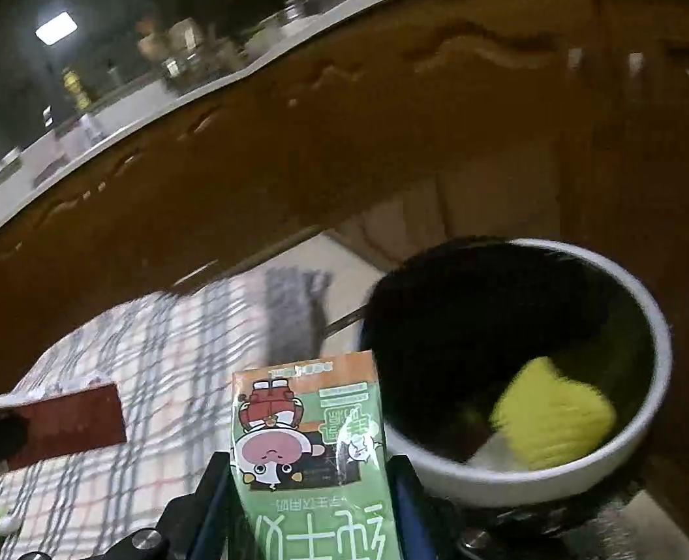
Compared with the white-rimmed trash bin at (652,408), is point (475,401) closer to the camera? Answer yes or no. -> No.
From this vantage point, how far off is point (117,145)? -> ~1277 millimetres.
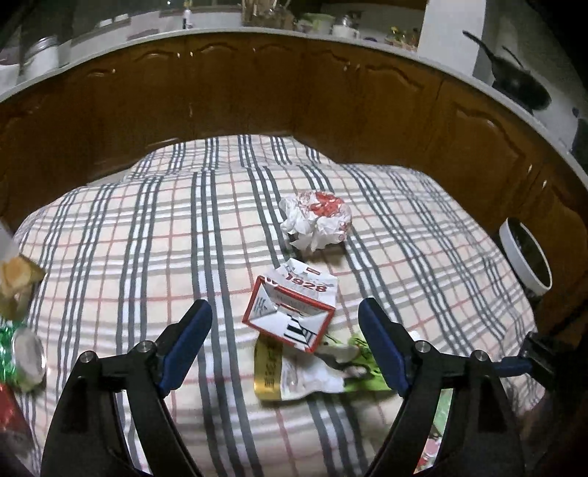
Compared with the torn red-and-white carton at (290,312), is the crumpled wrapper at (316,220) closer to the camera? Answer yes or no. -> No.
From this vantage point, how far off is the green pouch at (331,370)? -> ~136 millimetres.
